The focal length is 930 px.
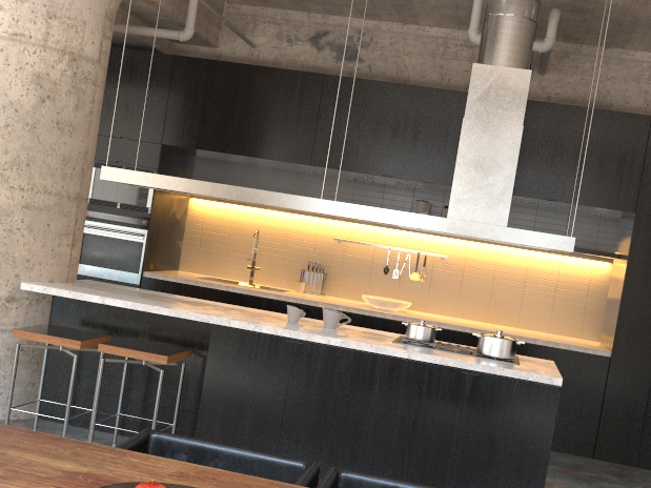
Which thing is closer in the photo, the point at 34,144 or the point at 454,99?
the point at 34,144

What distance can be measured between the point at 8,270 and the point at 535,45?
13.5 feet

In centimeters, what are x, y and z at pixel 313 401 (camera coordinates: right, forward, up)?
(-7, 575, -97)

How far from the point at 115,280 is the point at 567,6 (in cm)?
479

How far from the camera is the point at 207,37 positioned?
9.50 m

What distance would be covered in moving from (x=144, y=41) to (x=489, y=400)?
5470mm

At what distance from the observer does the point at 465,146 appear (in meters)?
5.89

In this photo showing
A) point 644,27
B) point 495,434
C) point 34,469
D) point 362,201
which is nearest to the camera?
point 34,469

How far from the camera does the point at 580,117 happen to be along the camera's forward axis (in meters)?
8.15

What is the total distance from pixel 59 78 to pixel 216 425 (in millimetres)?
2530

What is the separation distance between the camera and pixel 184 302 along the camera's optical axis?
6504 mm

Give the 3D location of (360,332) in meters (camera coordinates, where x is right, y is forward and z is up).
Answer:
(0.24, 6.30, -0.60)

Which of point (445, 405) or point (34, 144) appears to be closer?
point (445, 405)

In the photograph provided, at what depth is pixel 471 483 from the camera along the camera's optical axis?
556 centimetres

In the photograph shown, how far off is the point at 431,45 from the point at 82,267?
13.4 feet

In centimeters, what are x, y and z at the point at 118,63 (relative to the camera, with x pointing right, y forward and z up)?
(-197, 896, 172)

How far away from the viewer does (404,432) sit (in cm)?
564

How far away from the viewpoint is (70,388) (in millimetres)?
5686

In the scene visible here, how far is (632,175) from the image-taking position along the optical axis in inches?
317

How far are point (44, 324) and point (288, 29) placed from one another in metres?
4.73

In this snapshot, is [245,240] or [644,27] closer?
[644,27]

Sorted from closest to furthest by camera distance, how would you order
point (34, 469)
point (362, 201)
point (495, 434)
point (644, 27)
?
point (34, 469) → point (495, 434) → point (644, 27) → point (362, 201)

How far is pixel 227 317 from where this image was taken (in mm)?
5976
